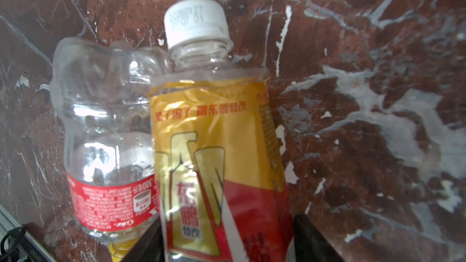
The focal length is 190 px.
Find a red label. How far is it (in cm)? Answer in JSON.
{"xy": [111, 208], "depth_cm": 10.6}
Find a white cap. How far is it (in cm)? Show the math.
Location: (195, 18)
Edge pixels: (164, 23), (227, 24)
Apparent span = √((227 - 164)² + (24 - 23)²) = 63 px
Actual span ≈ 2.9 cm
Depth = focal length × actual span / apparent span = 190 × 2.9 / 63 = 8.7 cm
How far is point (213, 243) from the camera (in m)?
0.066
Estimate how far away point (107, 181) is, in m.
0.101
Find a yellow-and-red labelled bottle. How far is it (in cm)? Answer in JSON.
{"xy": [226, 217], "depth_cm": 6.6}
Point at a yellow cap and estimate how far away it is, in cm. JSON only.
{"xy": [119, 248], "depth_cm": 14.4}
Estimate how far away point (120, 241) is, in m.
0.125
